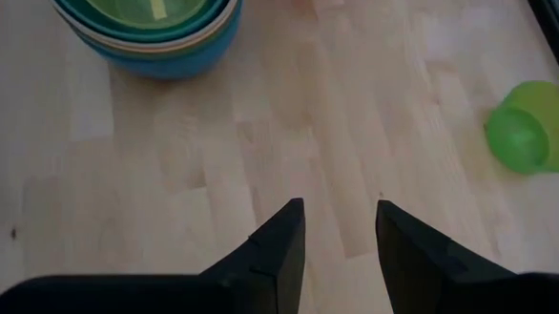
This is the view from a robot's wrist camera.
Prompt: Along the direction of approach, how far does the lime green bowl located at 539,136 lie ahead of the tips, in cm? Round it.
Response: About 30 centimetres.

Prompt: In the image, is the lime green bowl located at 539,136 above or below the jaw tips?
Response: In the image, the lime green bowl located at 539,136 is above the jaw tips.

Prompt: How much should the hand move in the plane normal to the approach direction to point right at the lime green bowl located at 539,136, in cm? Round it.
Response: Move 30 centimetres right and 6 centimetres down.

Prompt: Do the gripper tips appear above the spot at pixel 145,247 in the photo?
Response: Yes.

